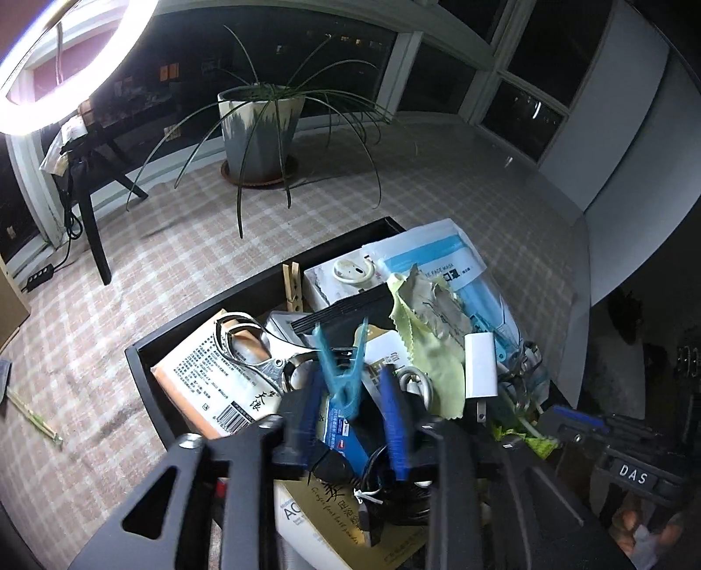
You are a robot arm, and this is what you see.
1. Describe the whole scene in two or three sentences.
A black box crammed with household odds and ends, including scissors, cables, packets and clothes pegs, sits on a checked cloth. A gripper reaches in from the bottom of the view. Behind the box are a long-leaved potted plant, a lit ring-shaped lamp and windows that look out into the dark.
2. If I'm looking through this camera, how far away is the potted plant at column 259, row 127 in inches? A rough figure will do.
13 inches.
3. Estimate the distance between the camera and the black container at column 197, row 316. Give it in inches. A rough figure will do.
10 inches.
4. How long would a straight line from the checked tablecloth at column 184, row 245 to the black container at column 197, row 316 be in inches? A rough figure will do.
7 inches.
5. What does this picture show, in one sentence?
A gripper is held over a cluttered black box of small household items on a cloth-covered surface near dark windows.
